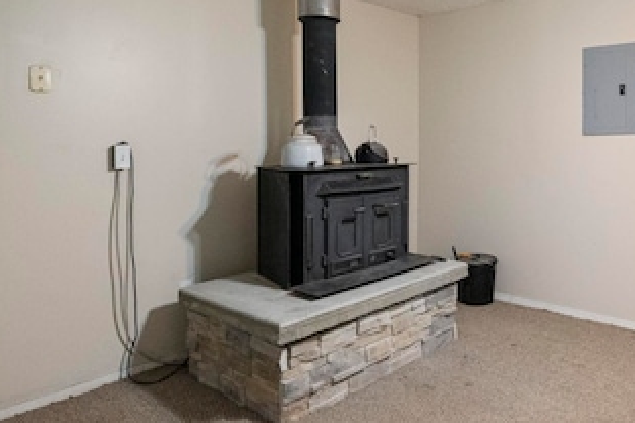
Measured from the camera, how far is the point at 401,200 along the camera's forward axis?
10.4 feet

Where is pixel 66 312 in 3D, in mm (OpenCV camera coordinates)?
(-1115, 436, 2927)

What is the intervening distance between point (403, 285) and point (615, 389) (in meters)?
1.13

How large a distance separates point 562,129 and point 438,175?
1.14m

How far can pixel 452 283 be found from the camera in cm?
314

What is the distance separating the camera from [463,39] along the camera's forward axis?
12.8 feet

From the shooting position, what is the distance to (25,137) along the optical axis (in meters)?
2.72

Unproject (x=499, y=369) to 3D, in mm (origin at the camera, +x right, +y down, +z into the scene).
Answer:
(970, 816, 2810)

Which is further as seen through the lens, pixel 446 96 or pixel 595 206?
pixel 446 96

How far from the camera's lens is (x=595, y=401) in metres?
2.39

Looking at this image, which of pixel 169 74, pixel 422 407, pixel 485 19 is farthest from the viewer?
pixel 485 19

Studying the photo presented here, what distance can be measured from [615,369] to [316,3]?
253 centimetres

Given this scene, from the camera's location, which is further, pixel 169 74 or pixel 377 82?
pixel 377 82

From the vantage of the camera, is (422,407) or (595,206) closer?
(422,407)

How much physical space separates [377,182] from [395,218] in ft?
0.89

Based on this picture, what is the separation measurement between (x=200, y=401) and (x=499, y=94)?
2681mm

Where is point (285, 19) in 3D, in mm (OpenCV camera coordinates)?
(-181, -1234, 3409)

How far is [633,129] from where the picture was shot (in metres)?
3.02

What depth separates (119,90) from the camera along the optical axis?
115 inches

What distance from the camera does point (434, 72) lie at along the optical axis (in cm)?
414

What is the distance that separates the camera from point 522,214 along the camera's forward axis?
3.73 m

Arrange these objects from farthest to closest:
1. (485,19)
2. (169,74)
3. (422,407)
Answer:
(485,19) → (169,74) → (422,407)

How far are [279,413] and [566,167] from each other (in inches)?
92.0
